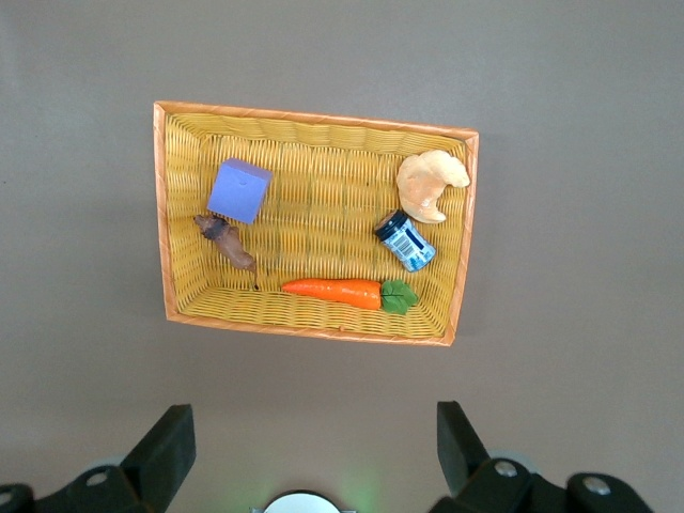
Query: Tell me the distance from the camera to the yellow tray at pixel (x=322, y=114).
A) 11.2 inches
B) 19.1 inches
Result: B) 19.1 inches
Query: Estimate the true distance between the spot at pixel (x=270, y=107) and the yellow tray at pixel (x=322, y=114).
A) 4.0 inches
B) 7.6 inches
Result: A) 4.0 inches
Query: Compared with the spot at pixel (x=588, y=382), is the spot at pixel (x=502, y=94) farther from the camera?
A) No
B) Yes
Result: A) No
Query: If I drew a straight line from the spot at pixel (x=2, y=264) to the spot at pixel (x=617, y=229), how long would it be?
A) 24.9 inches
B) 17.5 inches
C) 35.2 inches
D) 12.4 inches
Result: C) 35.2 inches
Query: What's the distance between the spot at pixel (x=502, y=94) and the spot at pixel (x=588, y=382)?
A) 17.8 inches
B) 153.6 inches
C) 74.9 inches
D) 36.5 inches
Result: A) 17.8 inches
